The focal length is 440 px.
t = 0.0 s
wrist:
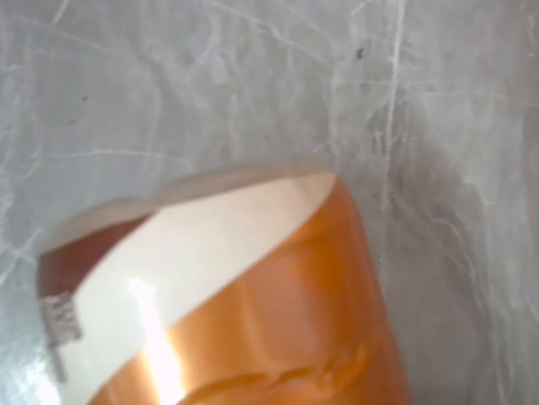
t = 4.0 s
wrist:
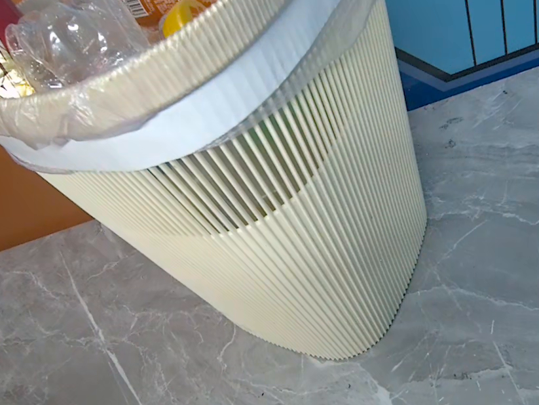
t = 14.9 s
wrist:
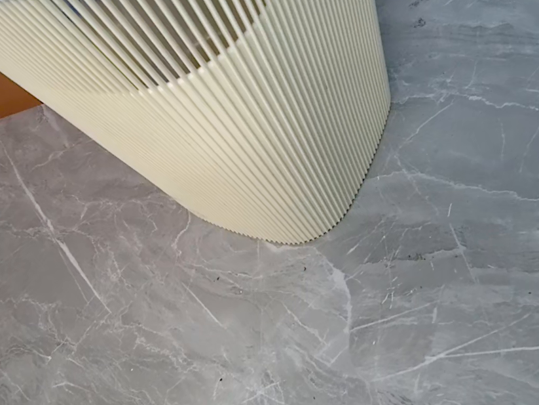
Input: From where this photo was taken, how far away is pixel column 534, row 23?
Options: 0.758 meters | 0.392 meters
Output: 0.392 meters
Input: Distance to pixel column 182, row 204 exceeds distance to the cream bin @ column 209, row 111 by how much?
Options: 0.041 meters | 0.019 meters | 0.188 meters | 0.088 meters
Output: 0.188 meters
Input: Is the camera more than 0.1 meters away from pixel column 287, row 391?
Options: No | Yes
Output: Yes
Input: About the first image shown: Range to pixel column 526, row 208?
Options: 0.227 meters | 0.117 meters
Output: 0.117 meters
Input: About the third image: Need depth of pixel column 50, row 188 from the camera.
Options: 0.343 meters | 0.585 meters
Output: 0.585 meters
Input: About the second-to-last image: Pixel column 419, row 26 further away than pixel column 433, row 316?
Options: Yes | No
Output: Yes
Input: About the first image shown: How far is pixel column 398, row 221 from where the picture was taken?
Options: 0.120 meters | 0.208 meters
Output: 0.120 meters
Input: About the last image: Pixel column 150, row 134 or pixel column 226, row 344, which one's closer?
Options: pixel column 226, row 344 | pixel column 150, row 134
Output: pixel column 150, row 134
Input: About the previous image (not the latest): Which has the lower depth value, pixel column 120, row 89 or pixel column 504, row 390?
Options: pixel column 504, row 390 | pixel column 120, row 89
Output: pixel column 120, row 89
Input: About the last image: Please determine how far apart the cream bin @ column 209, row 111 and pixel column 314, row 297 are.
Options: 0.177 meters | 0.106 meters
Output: 0.177 meters
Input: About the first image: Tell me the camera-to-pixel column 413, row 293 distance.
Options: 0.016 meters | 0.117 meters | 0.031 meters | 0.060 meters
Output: 0.117 meters
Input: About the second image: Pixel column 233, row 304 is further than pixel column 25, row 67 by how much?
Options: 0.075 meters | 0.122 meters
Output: 0.122 meters
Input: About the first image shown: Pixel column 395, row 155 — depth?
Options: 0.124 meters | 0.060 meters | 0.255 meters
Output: 0.124 meters
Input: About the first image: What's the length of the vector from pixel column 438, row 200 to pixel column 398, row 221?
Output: 0.013 meters
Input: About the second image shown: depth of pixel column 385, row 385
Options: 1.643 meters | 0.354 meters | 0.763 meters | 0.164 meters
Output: 0.354 meters
